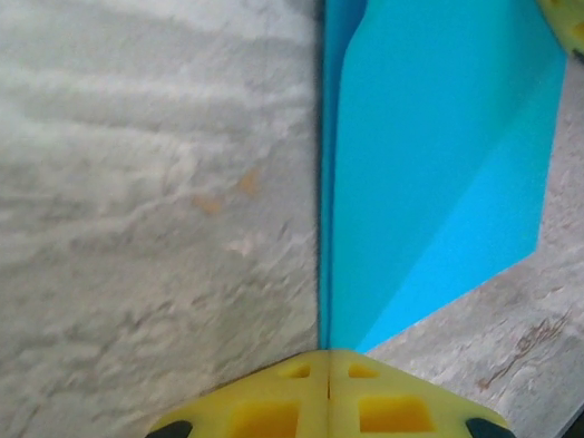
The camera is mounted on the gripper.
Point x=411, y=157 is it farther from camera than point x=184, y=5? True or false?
true
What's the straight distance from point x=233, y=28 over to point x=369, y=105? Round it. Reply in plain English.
The segment joining point x=233, y=28 and point x=369, y=105 has a length of 3 centimeters.
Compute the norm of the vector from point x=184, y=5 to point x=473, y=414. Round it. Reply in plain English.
The distance from point x=184, y=5 to point x=473, y=414 is 7 centimeters.
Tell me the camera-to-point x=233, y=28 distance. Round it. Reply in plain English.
Point x=233, y=28 lies at roughly 6 centimeters from the camera.
